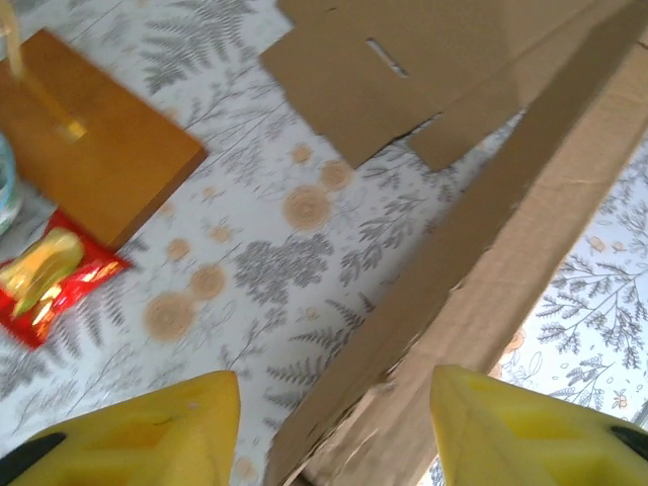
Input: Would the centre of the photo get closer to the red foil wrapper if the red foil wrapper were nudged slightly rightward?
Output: yes
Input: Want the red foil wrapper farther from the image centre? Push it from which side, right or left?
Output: right
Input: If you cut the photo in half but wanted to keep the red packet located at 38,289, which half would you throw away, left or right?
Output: right
